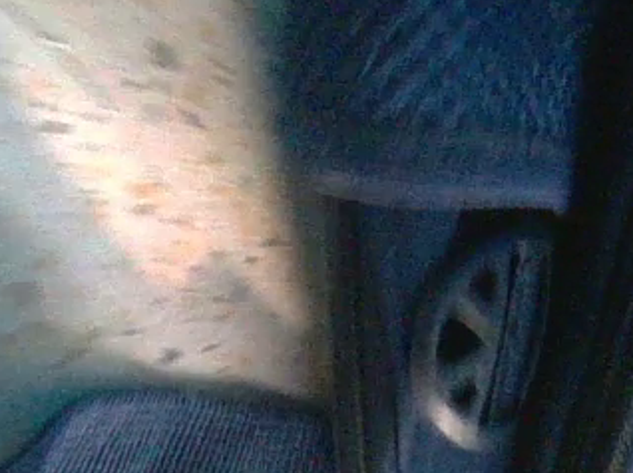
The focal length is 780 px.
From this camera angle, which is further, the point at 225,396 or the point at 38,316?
the point at 225,396

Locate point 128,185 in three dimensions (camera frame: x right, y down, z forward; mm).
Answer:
(-26, -7, 109)

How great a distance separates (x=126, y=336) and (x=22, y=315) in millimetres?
17

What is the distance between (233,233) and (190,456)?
36 mm

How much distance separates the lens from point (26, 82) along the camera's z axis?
0.096 meters

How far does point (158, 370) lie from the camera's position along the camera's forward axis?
11.9 centimetres

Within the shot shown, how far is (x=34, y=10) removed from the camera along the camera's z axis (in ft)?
0.316

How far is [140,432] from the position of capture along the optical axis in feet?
0.379

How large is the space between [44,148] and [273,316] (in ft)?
0.159

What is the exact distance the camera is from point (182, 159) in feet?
0.374

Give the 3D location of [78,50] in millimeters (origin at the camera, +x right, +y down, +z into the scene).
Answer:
(-30, -23, 101)

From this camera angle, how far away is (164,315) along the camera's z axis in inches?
4.63

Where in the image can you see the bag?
[448,420]

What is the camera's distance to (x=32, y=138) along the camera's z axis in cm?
9.8

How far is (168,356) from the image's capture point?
119 mm

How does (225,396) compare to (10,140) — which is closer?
(10,140)
